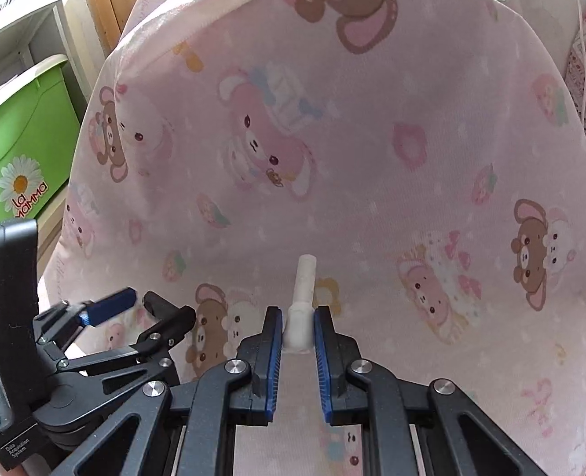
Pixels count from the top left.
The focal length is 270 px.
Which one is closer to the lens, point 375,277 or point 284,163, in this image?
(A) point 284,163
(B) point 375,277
(A) point 284,163
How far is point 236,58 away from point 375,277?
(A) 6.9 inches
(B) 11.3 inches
(A) 6.9 inches
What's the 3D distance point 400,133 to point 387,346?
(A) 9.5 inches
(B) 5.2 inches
(B) 5.2 inches
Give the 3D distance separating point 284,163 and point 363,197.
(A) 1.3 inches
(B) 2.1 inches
(B) 2.1 inches
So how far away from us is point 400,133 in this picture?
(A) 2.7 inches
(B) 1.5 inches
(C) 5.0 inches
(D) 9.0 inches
(C) 5.0 inches
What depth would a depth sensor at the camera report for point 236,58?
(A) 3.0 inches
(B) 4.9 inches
(B) 4.9 inches
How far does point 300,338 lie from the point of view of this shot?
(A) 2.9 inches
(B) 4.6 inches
(B) 4.6 inches
